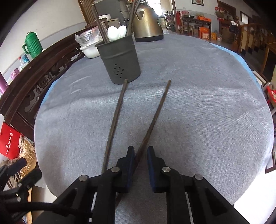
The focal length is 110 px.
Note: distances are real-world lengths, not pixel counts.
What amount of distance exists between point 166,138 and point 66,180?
0.557ft

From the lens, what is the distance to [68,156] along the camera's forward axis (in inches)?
5.69

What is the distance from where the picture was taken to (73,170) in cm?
12.8

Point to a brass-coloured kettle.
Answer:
(146, 22)

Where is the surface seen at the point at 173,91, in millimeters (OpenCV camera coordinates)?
(59, -52, 176)

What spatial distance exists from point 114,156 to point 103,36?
0.794 feet

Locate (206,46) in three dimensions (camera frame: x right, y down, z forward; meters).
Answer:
(0.290, -0.328, 0.306)

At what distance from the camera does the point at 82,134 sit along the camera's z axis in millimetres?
163

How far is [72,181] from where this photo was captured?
11.9cm

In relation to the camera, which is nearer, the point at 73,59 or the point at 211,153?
the point at 211,153

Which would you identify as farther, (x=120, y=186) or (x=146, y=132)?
(x=146, y=132)

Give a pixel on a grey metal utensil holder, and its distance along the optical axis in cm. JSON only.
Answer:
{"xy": [121, 58], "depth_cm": 17.0}

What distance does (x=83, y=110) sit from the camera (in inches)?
7.75

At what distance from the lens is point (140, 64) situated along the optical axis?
25.6cm

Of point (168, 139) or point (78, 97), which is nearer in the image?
point (168, 139)

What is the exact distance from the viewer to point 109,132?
0.155m

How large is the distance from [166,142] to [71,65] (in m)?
0.637

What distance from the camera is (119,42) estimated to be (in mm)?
142

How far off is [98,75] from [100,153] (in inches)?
9.22
